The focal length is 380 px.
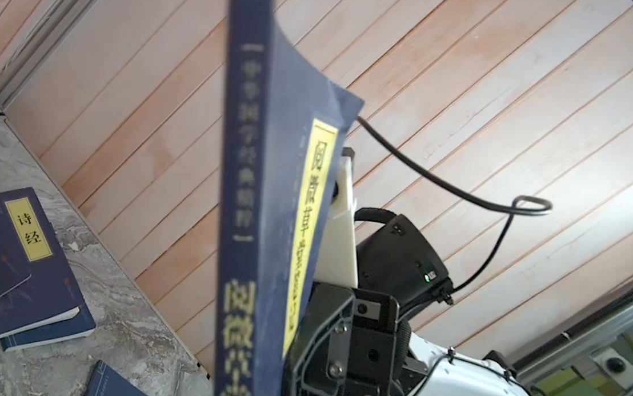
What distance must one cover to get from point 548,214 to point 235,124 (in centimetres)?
82.3

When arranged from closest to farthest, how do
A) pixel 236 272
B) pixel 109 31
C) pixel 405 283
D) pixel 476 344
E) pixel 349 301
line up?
pixel 236 272 → pixel 349 301 → pixel 405 283 → pixel 109 31 → pixel 476 344

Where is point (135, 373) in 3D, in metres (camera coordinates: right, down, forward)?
(-0.269, 0.244, 0.522)

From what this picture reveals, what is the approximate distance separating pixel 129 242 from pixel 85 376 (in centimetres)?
31.7

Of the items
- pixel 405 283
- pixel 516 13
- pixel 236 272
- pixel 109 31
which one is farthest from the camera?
pixel 516 13

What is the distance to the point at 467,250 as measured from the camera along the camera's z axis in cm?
77.9

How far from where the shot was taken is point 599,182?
0.778m

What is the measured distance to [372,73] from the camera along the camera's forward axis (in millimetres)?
721

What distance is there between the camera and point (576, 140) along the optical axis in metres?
0.766

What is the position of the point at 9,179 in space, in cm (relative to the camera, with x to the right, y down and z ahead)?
(-48.5, -2.8, 51.8)

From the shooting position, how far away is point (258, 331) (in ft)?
0.230

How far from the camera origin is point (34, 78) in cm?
64.6

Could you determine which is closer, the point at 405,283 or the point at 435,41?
the point at 405,283

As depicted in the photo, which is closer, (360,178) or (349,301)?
(349,301)

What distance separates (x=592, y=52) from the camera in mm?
746

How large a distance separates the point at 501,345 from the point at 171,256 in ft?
2.139

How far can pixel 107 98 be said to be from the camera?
0.672m

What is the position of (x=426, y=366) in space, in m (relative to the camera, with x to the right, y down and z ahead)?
(0.096, 0.147, 0.388)

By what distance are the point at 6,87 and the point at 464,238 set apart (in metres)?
0.895

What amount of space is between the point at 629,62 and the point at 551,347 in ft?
1.519

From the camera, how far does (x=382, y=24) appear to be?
2.331ft

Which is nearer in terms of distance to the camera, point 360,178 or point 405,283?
point 405,283

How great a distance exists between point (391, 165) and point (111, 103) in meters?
0.538
